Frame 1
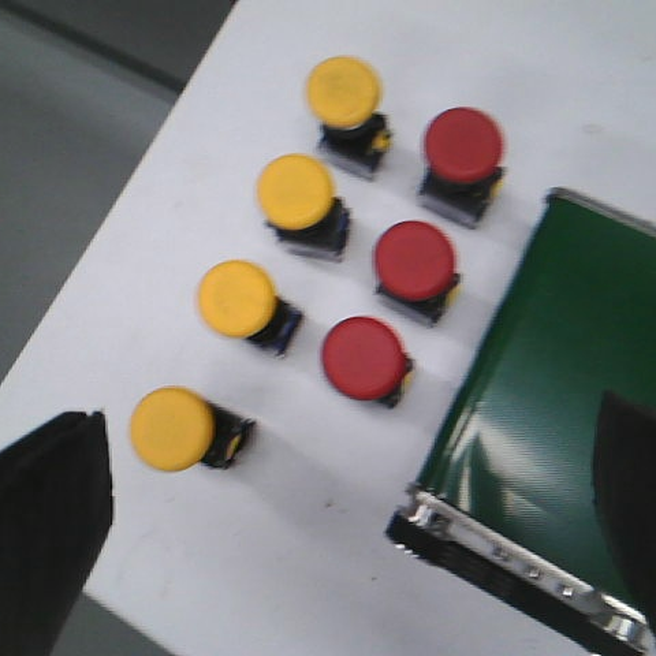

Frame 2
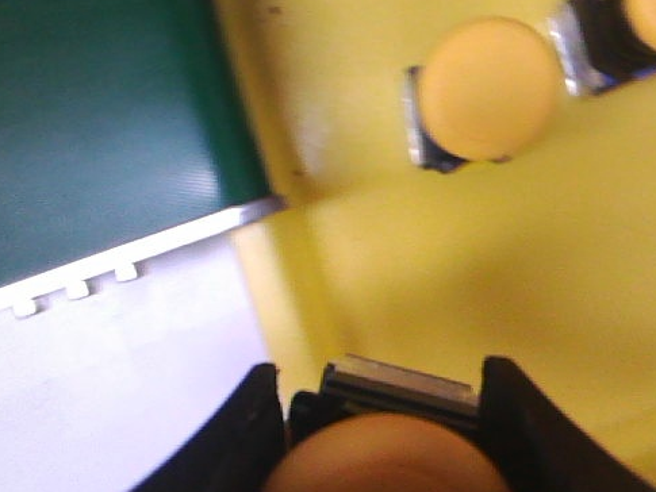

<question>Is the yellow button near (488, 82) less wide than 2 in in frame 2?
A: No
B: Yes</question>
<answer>B</answer>
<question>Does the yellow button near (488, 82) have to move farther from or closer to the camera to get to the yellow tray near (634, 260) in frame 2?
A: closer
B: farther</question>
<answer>B</answer>
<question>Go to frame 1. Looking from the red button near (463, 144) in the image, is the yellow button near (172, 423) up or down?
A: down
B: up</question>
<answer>A</answer>
